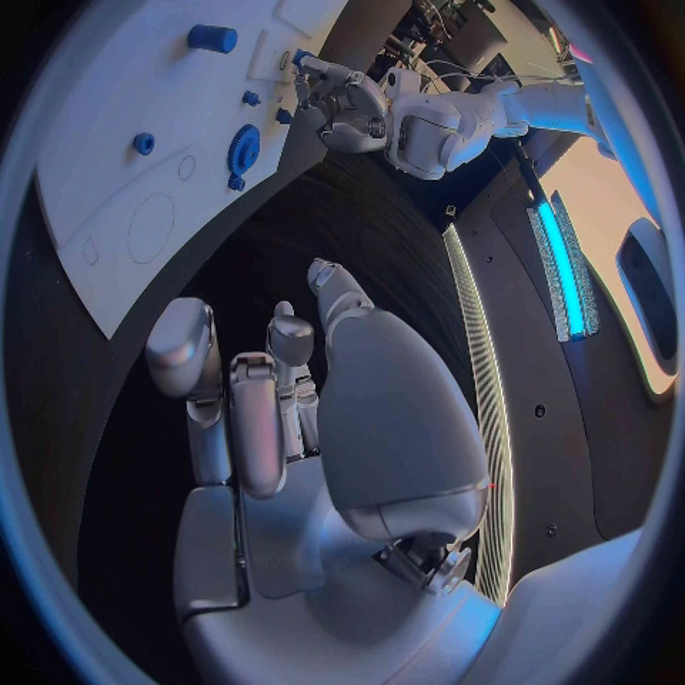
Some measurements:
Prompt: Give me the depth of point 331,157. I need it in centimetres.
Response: 139

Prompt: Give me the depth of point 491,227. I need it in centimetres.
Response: 164

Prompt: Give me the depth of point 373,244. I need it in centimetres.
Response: 110

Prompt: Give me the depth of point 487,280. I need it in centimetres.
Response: 151

